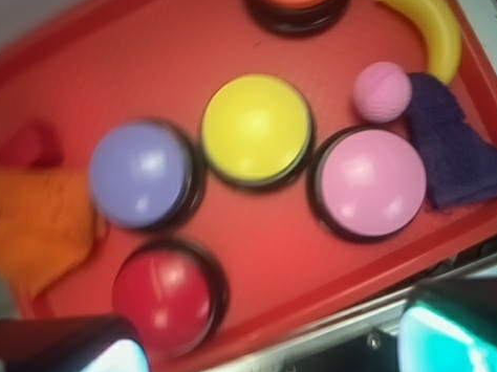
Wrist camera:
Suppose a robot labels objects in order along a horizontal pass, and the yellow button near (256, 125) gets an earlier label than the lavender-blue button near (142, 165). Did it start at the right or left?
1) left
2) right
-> 2
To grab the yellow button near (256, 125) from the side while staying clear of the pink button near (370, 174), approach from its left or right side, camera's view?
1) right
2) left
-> 2
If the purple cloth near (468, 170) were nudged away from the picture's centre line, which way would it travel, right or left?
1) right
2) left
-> 1
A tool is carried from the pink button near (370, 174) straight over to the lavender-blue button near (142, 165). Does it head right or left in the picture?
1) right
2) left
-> 2
